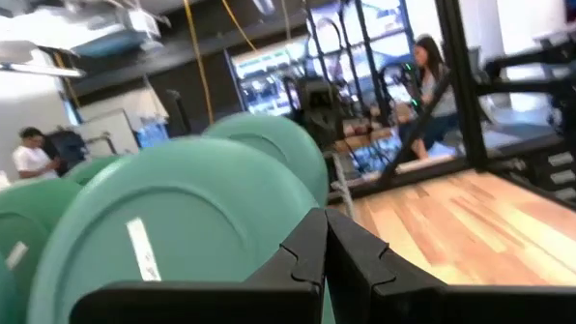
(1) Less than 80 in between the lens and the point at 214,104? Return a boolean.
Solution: False
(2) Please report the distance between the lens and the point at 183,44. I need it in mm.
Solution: ~4411 mm.
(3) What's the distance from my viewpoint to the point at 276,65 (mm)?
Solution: ~4313 mm.
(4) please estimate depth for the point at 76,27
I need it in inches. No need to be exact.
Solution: ~169 in.
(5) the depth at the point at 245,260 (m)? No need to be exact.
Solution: ~0.21 m.
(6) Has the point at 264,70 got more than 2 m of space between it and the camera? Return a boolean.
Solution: True
